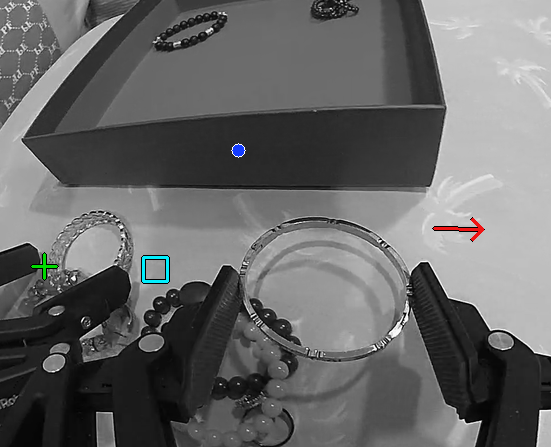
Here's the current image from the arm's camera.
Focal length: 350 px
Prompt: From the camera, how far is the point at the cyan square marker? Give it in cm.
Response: 17.0 cm.

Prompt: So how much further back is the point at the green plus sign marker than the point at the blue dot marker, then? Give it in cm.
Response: 3.7 cm.

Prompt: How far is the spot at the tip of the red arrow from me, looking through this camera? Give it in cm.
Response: 13.9 cm.

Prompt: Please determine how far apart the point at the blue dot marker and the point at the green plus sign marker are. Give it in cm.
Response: 15.1 cm.

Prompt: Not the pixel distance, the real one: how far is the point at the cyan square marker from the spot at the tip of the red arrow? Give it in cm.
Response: 15.7 cm.

